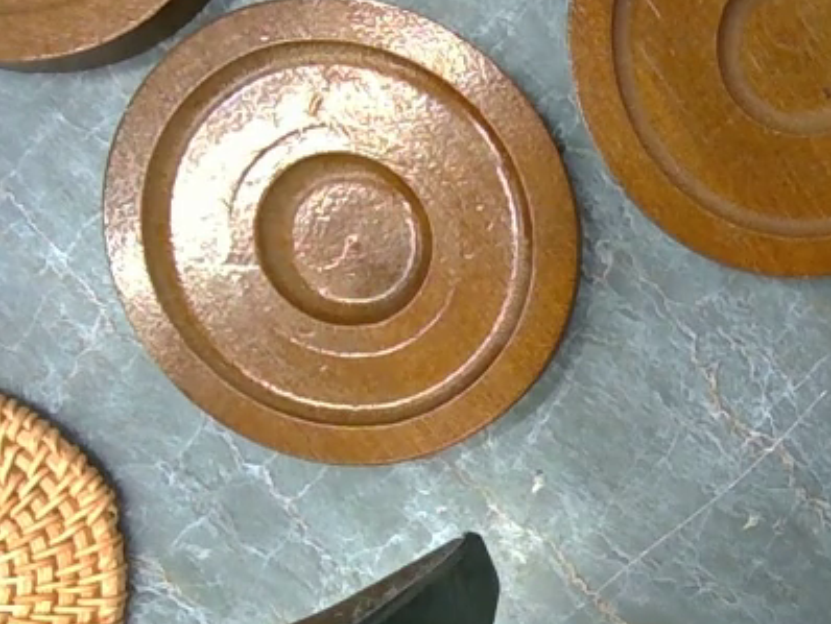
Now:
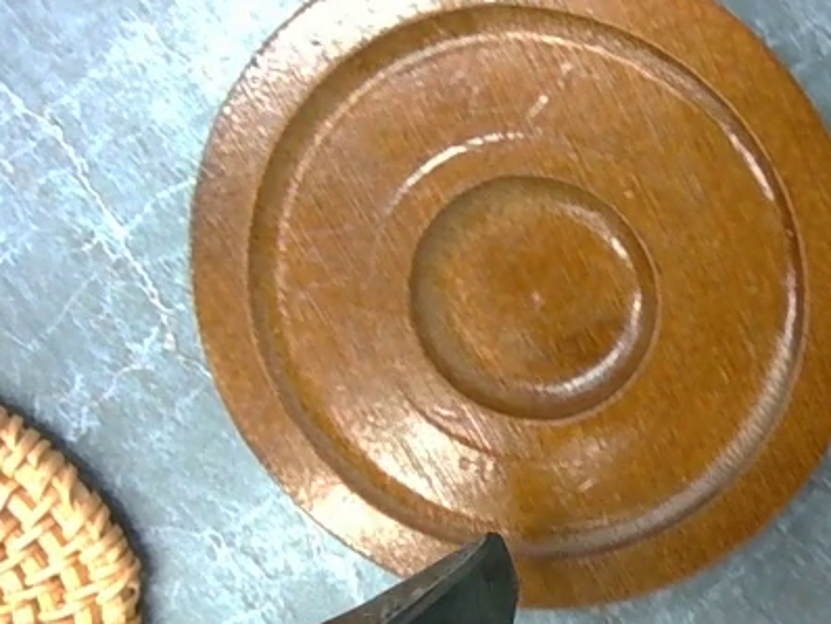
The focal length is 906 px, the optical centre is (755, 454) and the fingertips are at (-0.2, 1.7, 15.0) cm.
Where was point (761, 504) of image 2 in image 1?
[533, 350]
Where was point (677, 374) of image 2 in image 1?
[455, 272]
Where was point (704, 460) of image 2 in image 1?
[487, 327]
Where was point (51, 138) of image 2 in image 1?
[7, 201]
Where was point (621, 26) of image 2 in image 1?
[362, 42]
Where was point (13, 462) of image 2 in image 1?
[13, 429]
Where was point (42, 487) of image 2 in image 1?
[36, 444]
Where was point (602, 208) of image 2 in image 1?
[378, 168]
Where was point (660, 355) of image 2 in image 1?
[441, 261]
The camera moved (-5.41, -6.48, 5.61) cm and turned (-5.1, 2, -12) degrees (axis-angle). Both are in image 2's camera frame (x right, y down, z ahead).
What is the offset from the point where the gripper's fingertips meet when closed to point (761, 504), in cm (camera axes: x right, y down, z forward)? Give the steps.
In image 1: (533, 350)
Lens distortion: small
Without the rotation = (533, 350) rotated by (5.1, -2, 12) degrees = (531, 218)
Parallax in y = 218 - 504 = -286 px
Pixels from centre = 218 - 454 = -236 px
Depth = (focal length * move down - pixels from centre * move ahead) / parallax = (906 * (-6.48) - (-236) * 5.61) / (-286) = (-5870.88 - (-1323.96)) / (-286) = -4546.92 / (-286) = 15.9 cm
Right of the camera = (x - centre x) * depth / focal length = (761 - 755) * 15.9 / 906 = 0.1 cm
Down from the camera = (y - centre y) * depth / focal length = (504 - 454) * 15.9 / 906 = 0.9 cm
Offset = (right, down, depth) - fingertips = (0.1, 0.9, 15.9) - (-0.2, 1.7, 15.0) = (0.3, -0.8, 0.9) cm
Between the fingers? maybe
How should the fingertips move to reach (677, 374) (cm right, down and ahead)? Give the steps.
In image 1: (455, 272)
Lens distortion: small
Without the rotation = (455, 272) rotated by (5.1, -2, 12) degrees = (466, 120)
Parallax in y = 120 - 374 = -254 px
Pixels from centre = 120 - 454 = -334 px
Depth = (focal length * move down - pixels from centre * move ahead) / parallax = (906 * (-6.48) - (-334) * 5.61) / (-254) = (-5870.88 - (-1873.74)) / (-254) = -3997.14 / (-254) = 15.7 cm
Right of the camera = (x - centre x) * depth / focal length = (677 - 755) * 15.7 / 906 = -1.4 cm
Down from the camera = (y - centre y) * depth / focal length = (374 - 454) * 15.7 / 906 = -1.4 cm
Offset = (right, down, depth) - fingertips = (-1.4, -1.4, 15.7) - (-0.2, 1.7, 15.0) = (-1.2, -3.1, 0.7) cm
Between the fingers? no
